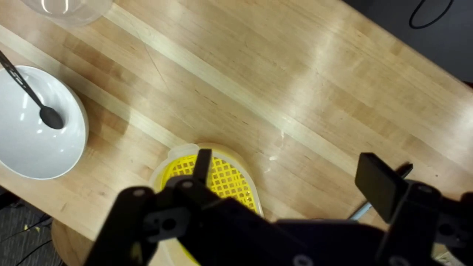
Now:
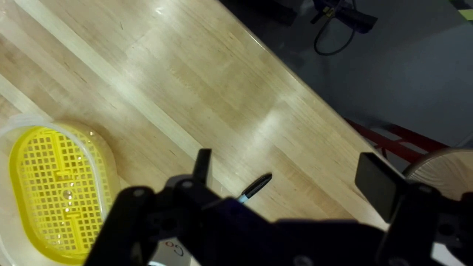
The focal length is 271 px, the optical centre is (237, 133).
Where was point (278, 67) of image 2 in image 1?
[411, 56]
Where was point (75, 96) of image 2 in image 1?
[208, 119]
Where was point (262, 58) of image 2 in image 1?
[393, 50]
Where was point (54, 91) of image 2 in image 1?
[187, 118]
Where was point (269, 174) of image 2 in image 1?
[409, 164]
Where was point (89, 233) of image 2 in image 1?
hidden
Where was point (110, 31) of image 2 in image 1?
[235, 52]
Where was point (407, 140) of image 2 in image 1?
out of view
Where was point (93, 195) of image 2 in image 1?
hidden
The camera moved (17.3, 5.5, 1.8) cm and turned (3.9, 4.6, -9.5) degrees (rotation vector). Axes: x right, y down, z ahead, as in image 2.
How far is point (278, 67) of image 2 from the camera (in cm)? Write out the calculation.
Same point in image 1: (411, 56)
Lens distortion: small
Corrected for the turn = (411, 56) rotated by (-3.9, -4.6, 9.5) degrees = (388, 105)
Disparity in x = 388 - 278 = 110 px
Pixels from centre = 388 - 237 = 151 px
Depth = (focal length × move right - pixels from centre × move ahead) / disparity = (271 × 17.3 - 151 × 1.8) / 110 = (4688.3 - 271.8) / 110 = 4416.5 / 110 = 40.1 cm
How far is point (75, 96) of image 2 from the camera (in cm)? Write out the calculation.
Same point in image 1: (208, 119)
Lens distortion: small
Corrected for the turn = (208, 119) rotated by (-3.9, -4.6, 9.5) degrees = (187, 131)
Disparity in x = 187 - 75 = 112 px
Pixels from centre = 187 - 237 = -50 px
Depth = (focal length × move right - pixels from centre × move ahead) / disparity = (271 × 17.3 - (-50) × 1.8) / 112 = (4688.3 - (-90)) / 112 = 4778.3 / 112 = 42.7 cm
